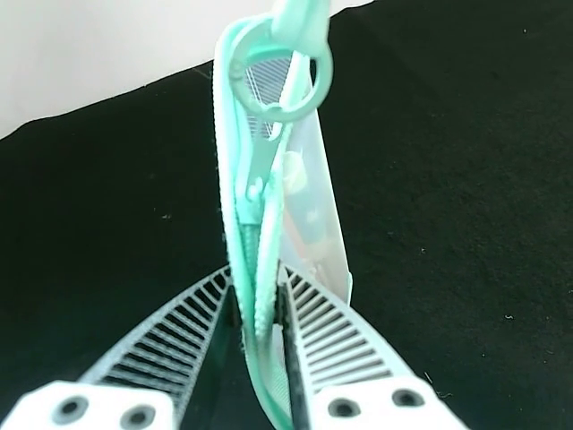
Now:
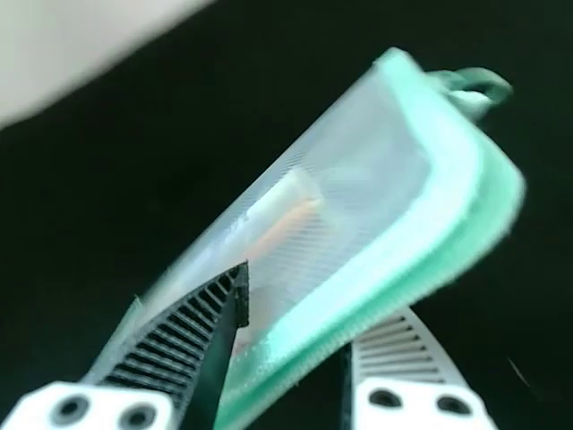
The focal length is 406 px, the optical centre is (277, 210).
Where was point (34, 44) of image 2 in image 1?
[67, 33]
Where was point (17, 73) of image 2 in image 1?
[46, 55]
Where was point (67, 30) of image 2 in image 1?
[99, 27]
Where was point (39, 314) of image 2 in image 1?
[52, 276]
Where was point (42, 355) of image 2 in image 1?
[52, 310]
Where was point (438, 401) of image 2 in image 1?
on the gripper
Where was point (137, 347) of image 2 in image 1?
on the gripper
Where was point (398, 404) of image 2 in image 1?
on the gripper
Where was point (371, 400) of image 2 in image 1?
on the gripper
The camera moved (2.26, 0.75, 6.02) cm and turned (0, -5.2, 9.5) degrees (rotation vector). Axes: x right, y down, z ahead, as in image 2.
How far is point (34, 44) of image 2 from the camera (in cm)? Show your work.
In image 1: (67, 33)
Lens distortion: small
With the camera's turn undone = (67, 33) rotated by (0, 5.2, -9.5) degrees = (87, 73)
Disparity in x = 87 − 34 = 53 px
Pixels from centre = 87 − 277 = -190 px
Depth = (focal length × move right − pixels from centre × move ahead) ÷ disparity = (406 × 2.26 − (-190) × 6.02) ÷ 53 = (917.56 − (-1143.8)) ÷ 53 = 2061.36 ÷ 53 = 38.9 cm
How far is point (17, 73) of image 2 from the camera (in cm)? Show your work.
In image 1: (46, 55)
Lens distortion: small
With the camera's turn undone = (46, 55) rotated by (0, 5.2, -9.5) degrees = (71, 98)
Disparity in x = 71 − 17 = 54 px
Pixels from centre = 71 − 277 = -206 px
Depth = (focal length × move right − pixels from centre × move ahead) ÷ disparity = (406 × 2.26 − (-206) × 6.02) ÷ 54 = (917.56 − (-1240.12)) ÷ 54 = 2157.68 ÷ 54 = 40.0 cm
